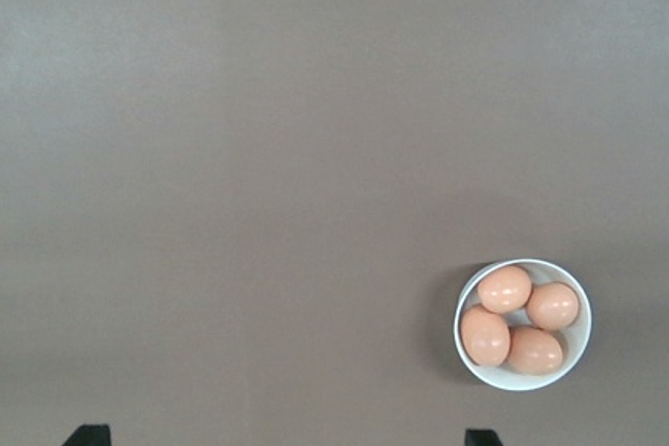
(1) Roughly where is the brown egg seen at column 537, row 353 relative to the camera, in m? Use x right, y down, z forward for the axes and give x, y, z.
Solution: (0.176, 0.112, 0.514)
